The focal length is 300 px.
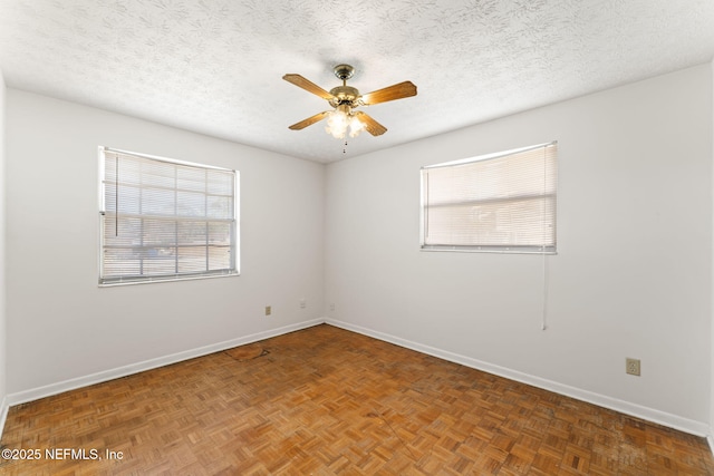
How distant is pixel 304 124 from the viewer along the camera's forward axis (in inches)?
89.4

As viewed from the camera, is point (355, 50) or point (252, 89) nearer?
point (355, 50)

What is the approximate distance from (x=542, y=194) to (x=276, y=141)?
288 centimetres

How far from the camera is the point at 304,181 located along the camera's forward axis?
14.6ft

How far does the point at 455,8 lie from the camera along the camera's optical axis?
154 centimetres

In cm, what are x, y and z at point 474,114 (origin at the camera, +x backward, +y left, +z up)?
(-283, -110, 116)

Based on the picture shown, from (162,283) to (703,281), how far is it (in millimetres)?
4447

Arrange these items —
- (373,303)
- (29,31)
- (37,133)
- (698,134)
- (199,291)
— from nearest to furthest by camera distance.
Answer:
(29,31)
(698,134)
(37,133)
(199,291)
(373,303)

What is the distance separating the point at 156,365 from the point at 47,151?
2.14 m

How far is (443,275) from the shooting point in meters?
3.34

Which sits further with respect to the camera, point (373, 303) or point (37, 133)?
point (373, 303)

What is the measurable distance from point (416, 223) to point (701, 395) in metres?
2.55

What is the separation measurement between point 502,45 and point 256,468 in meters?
2.88

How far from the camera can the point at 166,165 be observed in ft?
10.5

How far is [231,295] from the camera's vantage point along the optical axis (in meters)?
3.64

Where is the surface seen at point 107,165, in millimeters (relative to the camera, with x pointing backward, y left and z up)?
(-2816, 2314, 673)

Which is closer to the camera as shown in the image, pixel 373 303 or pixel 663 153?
pixel 663 153

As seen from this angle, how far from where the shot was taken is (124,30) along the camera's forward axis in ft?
5.60

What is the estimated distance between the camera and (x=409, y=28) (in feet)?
5.55

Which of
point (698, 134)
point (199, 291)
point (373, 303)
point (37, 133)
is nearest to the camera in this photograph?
point (698, 134)

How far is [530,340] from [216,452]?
2.61 meters

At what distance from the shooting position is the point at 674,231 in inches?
83.3

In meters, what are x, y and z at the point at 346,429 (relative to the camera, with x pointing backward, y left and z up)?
(-2.09, 0.07, -1.32)
